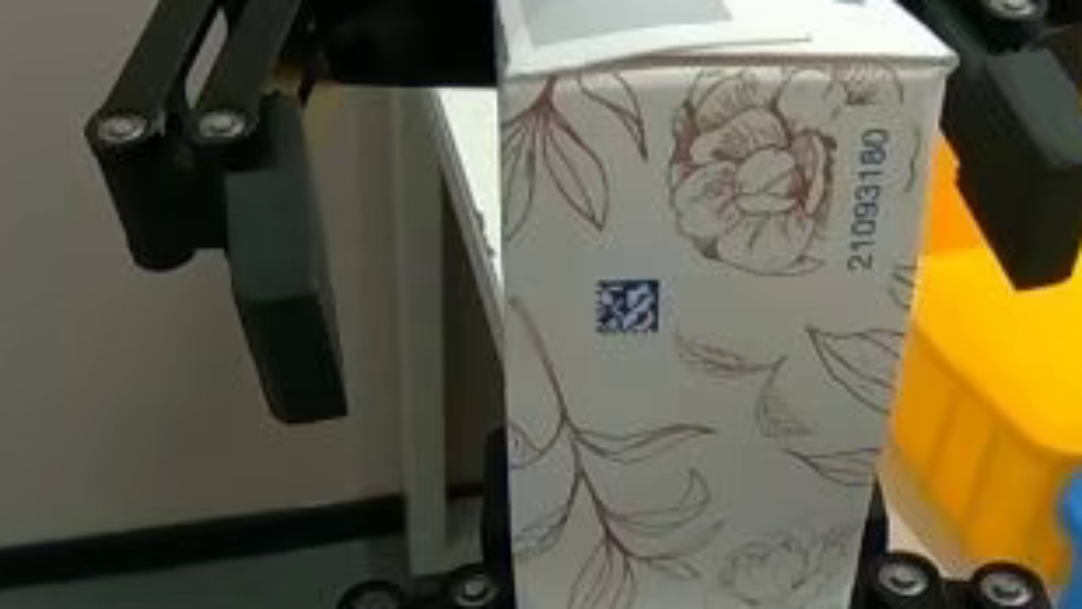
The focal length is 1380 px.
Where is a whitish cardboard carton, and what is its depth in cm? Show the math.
Location: (719, 106)
Opposite edges: (511, 302), (913, 279)
Apparent size = √((913 - 511)² + (302 - 279)²) = 403 px
Real size ≈ 3.5 cm
Depth = focal length · real size / apparent size = 1380 · 3.5 / 403 = 12.0 cm
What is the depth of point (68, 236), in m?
1.02
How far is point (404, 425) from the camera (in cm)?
122.7
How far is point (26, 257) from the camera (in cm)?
102.6
